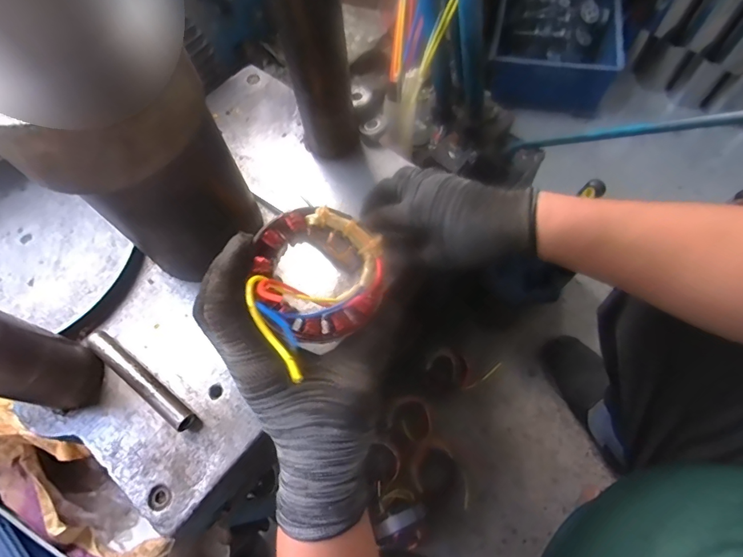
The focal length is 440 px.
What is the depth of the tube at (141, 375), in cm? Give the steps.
Opposite edges: (89, 334), (192, 427)
Physical span ≈ 14.0 cm
Apparent span = √((192 − 89)² + (427 − 334)²) = 139 px
Depth = focal length × physical span / apparent span = 440 × 14.0 / 139 = 44.3 cm
